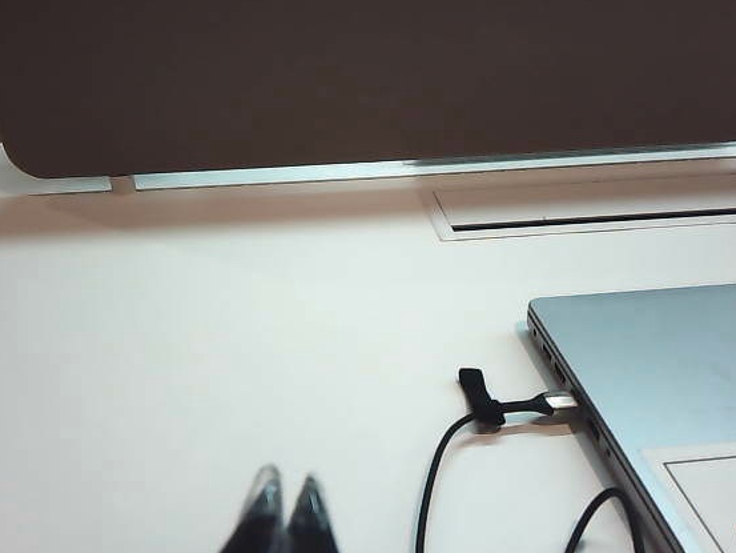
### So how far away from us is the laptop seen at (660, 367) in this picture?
Close to 329 mm.

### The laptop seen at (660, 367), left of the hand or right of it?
Pretty sure it's right.

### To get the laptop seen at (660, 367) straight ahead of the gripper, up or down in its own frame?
It's down in the gripper's frame.

